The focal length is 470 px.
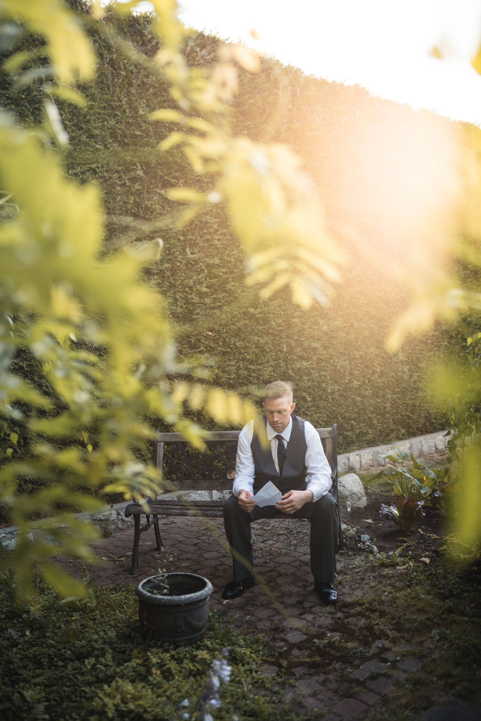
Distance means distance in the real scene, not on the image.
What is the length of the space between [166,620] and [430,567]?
1974mm

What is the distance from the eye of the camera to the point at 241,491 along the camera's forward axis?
133 inches

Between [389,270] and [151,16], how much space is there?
32.9 inches

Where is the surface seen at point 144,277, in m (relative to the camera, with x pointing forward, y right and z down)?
(5.18, -1.05, -0.91)

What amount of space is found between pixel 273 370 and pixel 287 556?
2.51 meters

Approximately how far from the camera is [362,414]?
6.78 metres

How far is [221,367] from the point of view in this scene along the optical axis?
561cm

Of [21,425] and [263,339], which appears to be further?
[263,339]

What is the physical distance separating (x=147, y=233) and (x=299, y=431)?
2.42m

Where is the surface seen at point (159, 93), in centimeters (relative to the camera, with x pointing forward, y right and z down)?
(538, -92, -303)

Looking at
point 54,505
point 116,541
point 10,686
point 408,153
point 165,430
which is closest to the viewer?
point 10,686

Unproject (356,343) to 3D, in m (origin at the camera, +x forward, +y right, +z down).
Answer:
(6.70, 1.64, -0.25)

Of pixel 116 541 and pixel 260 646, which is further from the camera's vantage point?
pixel 116 541

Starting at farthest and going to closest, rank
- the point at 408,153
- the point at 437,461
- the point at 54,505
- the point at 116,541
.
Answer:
1. the point at 437,461
2. the point at 116,541
3. the point at 54,505
4. the point at 408,153

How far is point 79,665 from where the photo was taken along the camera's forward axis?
2.34m

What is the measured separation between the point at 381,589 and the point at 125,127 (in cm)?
506

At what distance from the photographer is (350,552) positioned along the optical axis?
3959mm

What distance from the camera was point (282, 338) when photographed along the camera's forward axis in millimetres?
6031

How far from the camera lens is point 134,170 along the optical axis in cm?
524

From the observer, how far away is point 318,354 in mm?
6348

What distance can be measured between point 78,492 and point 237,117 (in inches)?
187

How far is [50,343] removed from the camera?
45.4 inches

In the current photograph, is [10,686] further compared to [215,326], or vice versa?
[215,326]
